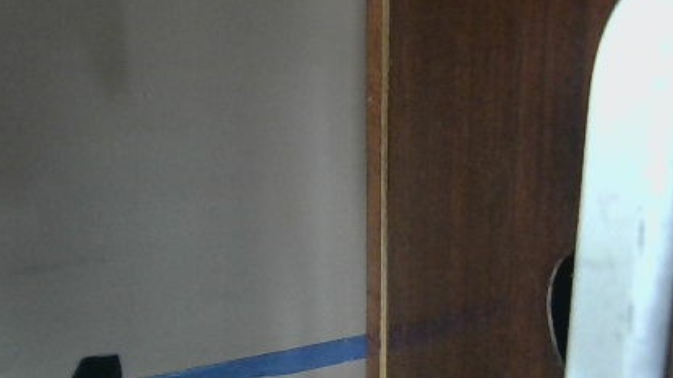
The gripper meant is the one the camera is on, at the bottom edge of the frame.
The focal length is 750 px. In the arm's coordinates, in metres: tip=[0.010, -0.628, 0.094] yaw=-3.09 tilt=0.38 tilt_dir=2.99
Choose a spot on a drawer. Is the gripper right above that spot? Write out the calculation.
Drawer: pixel (477, 31)
Spot straight below the gripper: (217, 219)
Offset right in the picture ≈ 0.056 m
Offset up in the picture ≈ 0.066 m
Picture right, in the arm's axes = (cos(yaw), sin(yaw)) = (cos(-3.09), sin(-3.09)) = (-0.999, -0.052)
Picture up, in the arm's axes = (-sin(yaw), cos(yaw)) = (0.052, -0.999)
Move = offset right · picture right + offset up · picture up = 0.056 · (-0.999, -0.052) + 0.066 · (0.052, -0.999) = (-0.053, -0.069) m
New position = tip + move = (0.010, -0.628) + (-0.053, -0.069) = (-0.043, -0.697) m
Distance to move = √((-0.053)² + (-0.069)²) = 0.087 m
Lined up (within 0.02 m)? 0.087 ≥ 0.02, so no
